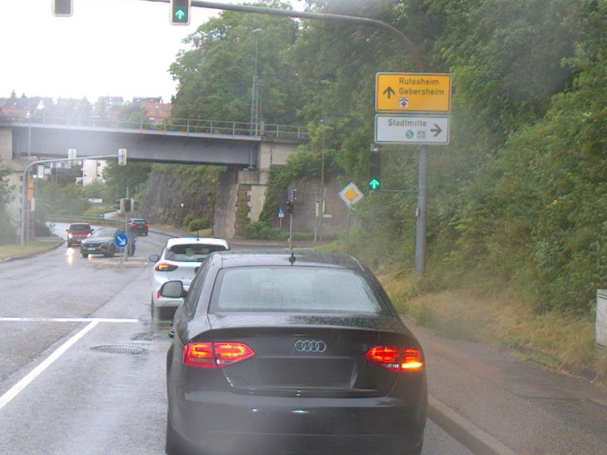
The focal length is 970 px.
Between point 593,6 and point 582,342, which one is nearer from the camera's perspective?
point 582,342

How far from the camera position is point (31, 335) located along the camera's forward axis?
14.1 metres

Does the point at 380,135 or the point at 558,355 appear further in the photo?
the point at 380,135

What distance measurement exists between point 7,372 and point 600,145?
27.2 feet

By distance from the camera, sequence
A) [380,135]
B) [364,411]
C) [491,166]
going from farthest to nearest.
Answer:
[380,135]
[491,166]
[364,411]

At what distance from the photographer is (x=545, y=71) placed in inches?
809

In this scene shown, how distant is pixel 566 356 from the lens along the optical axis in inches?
467

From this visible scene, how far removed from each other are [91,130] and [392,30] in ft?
139

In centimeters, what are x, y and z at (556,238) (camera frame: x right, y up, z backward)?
(392, -16, -1538)

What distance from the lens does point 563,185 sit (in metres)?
14.4

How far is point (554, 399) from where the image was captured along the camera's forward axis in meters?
9.19

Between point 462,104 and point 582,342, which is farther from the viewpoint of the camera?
point 462,104

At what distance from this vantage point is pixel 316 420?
5827 mm

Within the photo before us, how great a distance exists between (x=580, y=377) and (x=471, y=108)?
10593 mm

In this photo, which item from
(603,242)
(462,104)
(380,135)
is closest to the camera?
(603,242)

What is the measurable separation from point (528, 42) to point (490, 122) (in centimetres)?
394

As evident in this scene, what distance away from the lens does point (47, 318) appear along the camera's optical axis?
16848 mm

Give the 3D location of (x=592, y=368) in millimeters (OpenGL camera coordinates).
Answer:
(3277, -1520, -11272)

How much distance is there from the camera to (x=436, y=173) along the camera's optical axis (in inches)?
931

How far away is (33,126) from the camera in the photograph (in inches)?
2920

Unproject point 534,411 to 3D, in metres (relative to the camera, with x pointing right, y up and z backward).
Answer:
(1.97, -1.50, -8.45)

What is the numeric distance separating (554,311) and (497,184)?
6078 mm

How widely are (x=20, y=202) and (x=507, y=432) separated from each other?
71.2m
